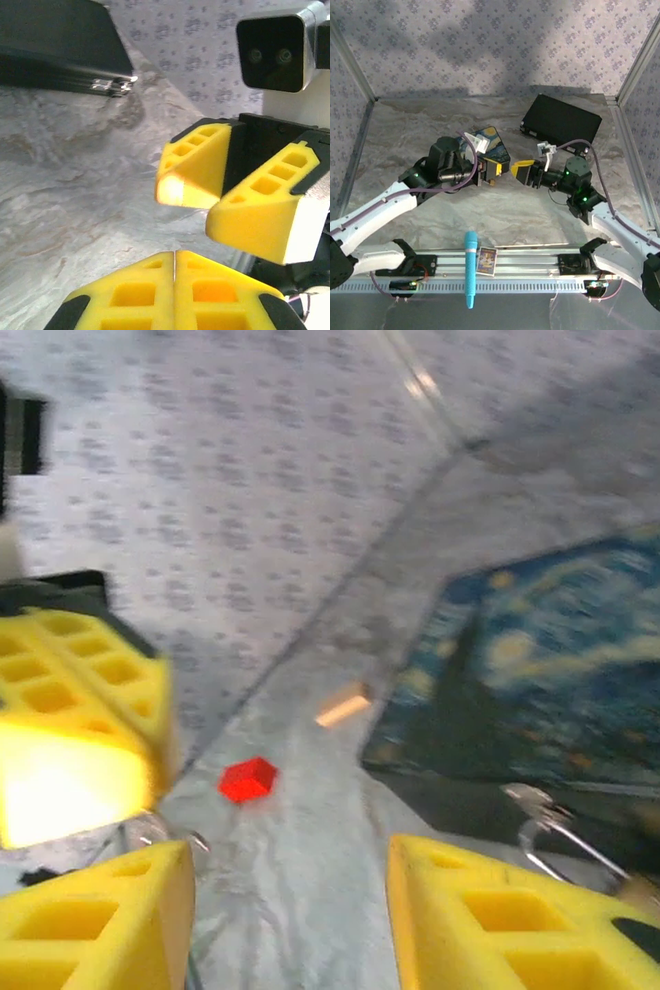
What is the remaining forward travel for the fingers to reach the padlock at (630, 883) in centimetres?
11.7 cm
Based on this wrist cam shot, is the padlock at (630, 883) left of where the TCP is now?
no
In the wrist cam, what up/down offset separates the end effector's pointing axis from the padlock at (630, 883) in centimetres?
down: 13.6 cm
